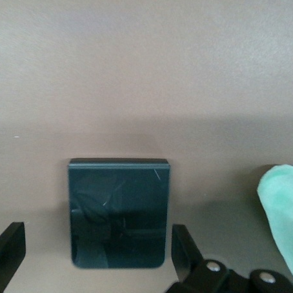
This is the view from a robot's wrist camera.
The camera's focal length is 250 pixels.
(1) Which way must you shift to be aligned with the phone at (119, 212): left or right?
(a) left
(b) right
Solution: b
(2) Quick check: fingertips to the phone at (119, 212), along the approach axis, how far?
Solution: 0.6 inches
